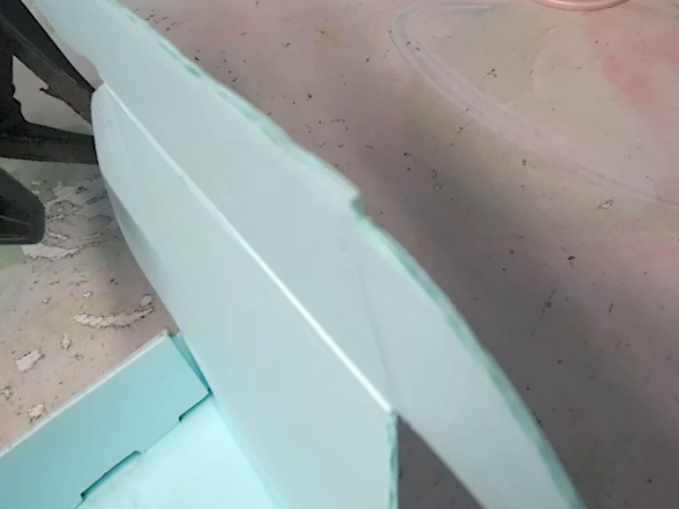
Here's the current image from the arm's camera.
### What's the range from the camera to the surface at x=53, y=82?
approx. 0.237 m

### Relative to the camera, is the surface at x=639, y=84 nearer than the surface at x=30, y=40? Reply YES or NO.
NO

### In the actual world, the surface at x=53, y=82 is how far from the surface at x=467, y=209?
approx. 0.192 m

